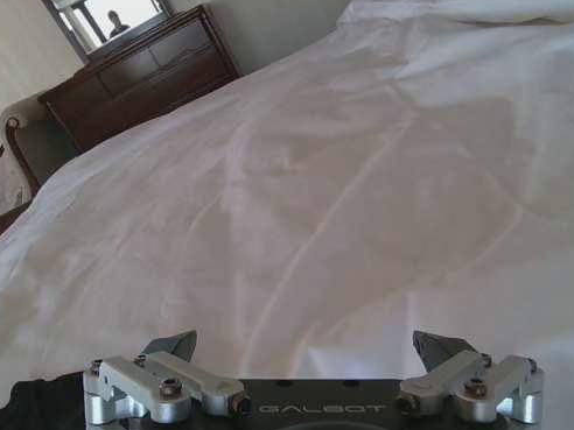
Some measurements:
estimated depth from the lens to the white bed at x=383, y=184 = 0.44 m
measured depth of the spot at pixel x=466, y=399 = 0.12 m
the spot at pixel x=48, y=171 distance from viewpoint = 2.89 m
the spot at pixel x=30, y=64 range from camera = 3.17 m
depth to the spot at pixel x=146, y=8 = 3.06 m
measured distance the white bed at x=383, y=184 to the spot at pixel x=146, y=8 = 3.12 m
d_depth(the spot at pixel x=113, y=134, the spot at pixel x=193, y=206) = 2.33 m
